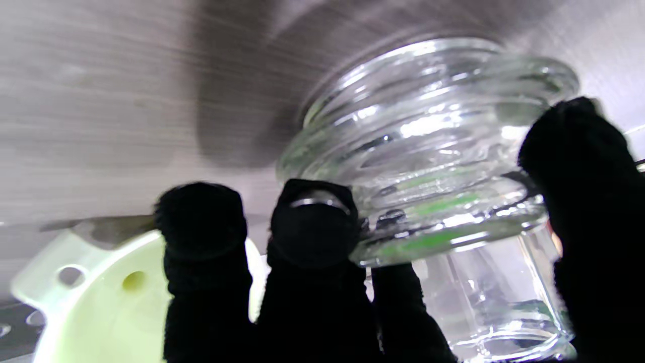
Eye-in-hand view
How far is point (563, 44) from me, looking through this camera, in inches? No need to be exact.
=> approx. 3 in
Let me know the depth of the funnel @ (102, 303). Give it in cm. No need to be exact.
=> approx. 17 cm
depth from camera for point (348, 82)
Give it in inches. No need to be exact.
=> approx. 3 in
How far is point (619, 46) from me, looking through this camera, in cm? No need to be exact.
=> approx. 10 cm
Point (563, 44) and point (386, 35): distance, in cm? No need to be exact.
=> approx. 6 cm
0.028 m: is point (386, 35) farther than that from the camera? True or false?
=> true
